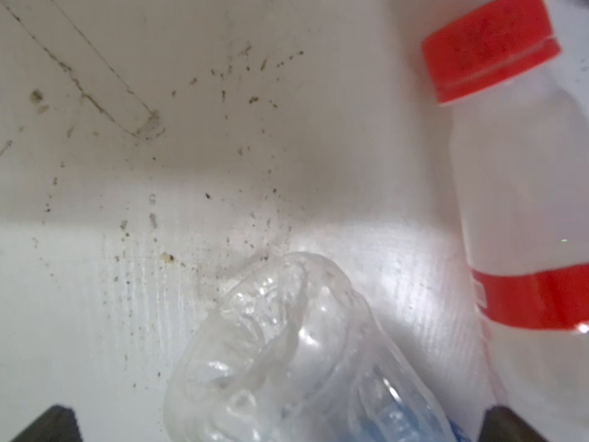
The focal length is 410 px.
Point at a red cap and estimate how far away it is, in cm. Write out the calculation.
Position in the image: (497, 42)
Opposite edges: (473, 11), (504, 80)
Apparent size = √((504 - 473)² + (80 - 11)²) = 76 px
Real size ≈ 1.7 cm
Depth = focal length · real size / apparent size = 410 · 1.7 / 76 = 9.2 cm
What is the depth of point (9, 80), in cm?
12.5
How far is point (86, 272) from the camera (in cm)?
14.2
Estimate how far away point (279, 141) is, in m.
0.13
